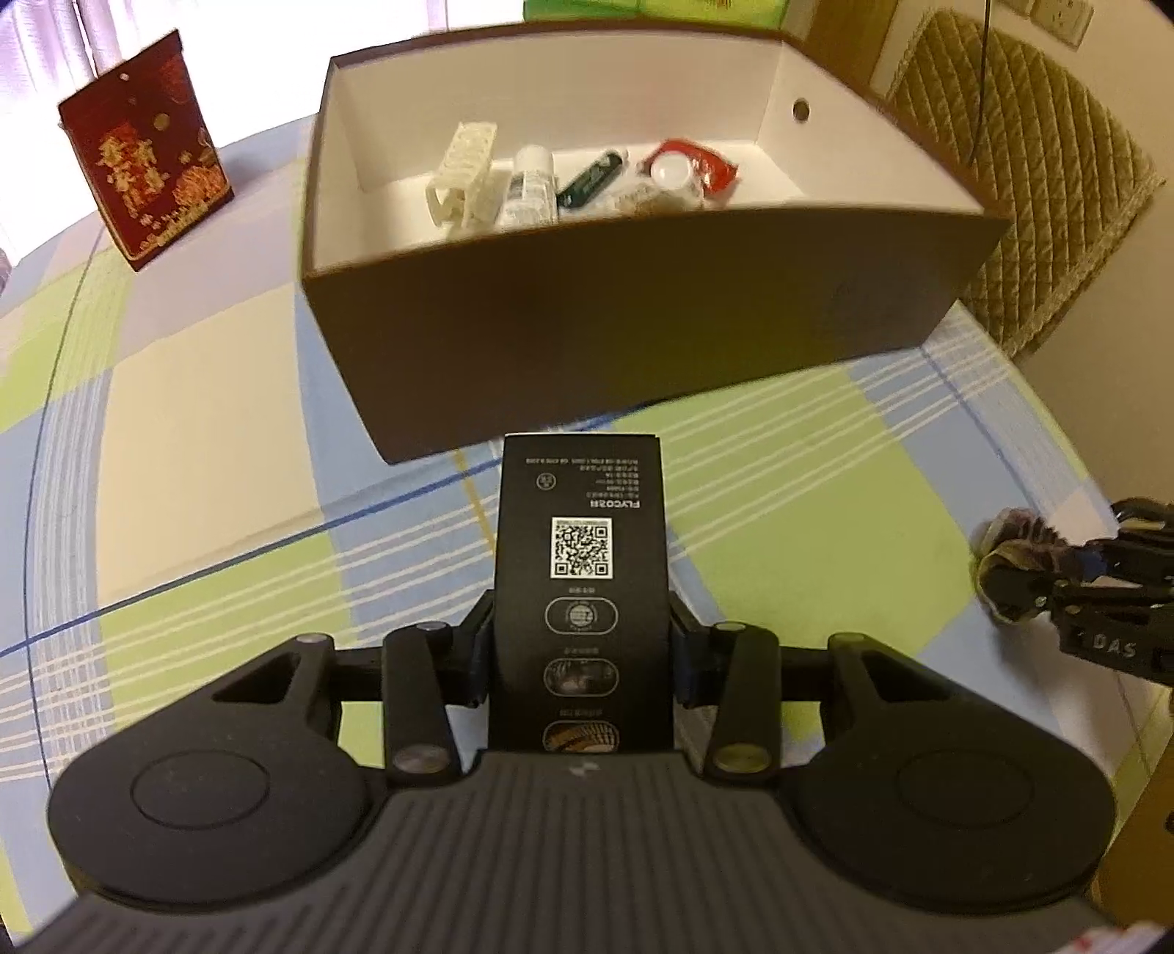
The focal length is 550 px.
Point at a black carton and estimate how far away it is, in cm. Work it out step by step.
Position in the image: (580, 584)
Edge pixels: (495, 592), (668, 592)
Span in pixels = 668 - 495 = 173 px
True span: about 3.8 cm
Distance = focal length * true span / span in pixels = 550 * 3.8 / 173 = 12.1 cm
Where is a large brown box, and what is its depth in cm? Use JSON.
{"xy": [845, 240], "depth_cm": 19.5}
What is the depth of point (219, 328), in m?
0.280
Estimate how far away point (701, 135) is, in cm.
39.1
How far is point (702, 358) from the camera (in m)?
0.249
